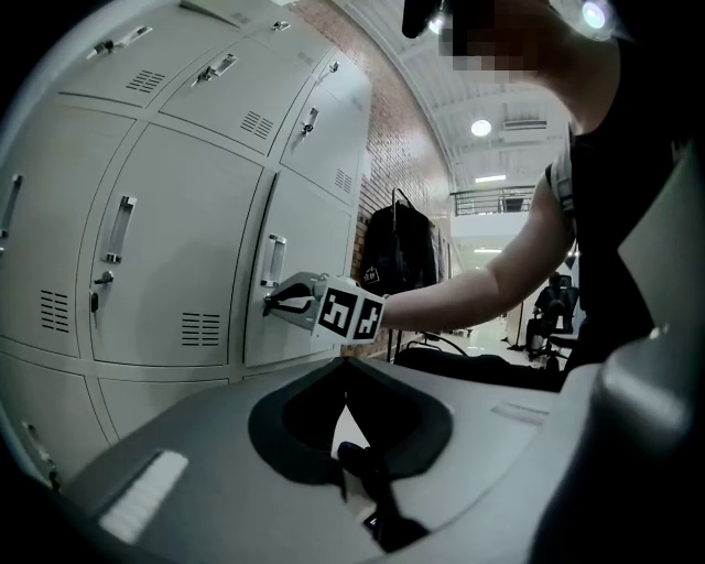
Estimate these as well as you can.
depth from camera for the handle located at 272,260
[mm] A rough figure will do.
The camera is 342 millimetres from the handle located at 272,260.
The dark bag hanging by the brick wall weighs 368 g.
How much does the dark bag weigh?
368 g
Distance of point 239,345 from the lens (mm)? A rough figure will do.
It's 285 millimetres away.
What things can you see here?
There are metal lockers with handles and keys, a person, a gripper with black-and-white markers, a dark bag, a brick wall and ceiling lights.
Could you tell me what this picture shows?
A person in a dark top reaches toward a locker door with a gripper that carries black-and-white square markers.
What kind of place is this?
An indoor space with lockers
